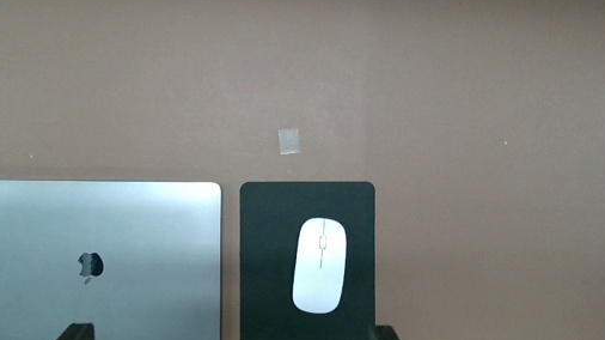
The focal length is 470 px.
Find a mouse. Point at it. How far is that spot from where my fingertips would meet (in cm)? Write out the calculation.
Where the fingertips would meet: pixel (232, 336), depth ≈ 16.4 cm
Mouse: pixel (321, 254), depth ≈ 55.9 cm
Forward = object depth − fingertip depth = 55.9 − 16.4 = 39.5 cm
Right of the fingertips ≈ 8.1 cm
Down from the fingertips ≈ 5.0 cm
Total distance = √(forward² + right² + down²) = √(39.5² + 8.1² + 5.0²) = 40.6 cm
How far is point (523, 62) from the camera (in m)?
0.57
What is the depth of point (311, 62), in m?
0.57
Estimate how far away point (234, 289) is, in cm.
56.1
